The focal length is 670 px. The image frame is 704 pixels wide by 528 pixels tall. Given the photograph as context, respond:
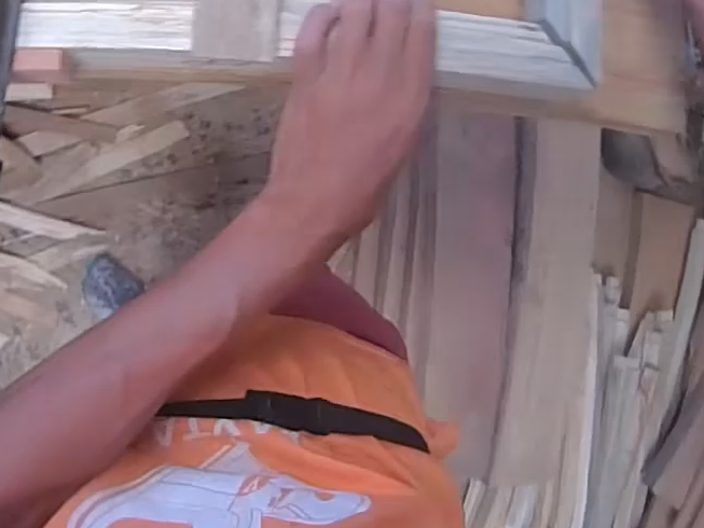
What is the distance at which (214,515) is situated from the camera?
12.83 inches

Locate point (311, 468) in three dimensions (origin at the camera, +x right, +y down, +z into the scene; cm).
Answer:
(-2.1, 12.3, 38.8)

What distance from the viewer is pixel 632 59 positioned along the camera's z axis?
0.510 meters

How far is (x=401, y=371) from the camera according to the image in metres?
0.530

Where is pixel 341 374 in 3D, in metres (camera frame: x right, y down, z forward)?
(-0.007, 0.080, 0.482)

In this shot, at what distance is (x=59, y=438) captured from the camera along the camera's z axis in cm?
30.4

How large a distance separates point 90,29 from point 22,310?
1257 millimetres

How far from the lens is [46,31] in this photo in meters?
0.322

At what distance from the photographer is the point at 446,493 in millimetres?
446

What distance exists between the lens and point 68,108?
52.77 inches

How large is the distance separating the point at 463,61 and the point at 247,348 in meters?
0.251

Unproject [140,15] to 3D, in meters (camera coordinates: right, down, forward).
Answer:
(-0.112, -0.137, 0.331)

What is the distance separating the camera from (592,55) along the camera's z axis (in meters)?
0.397

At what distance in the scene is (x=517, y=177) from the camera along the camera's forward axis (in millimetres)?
1291
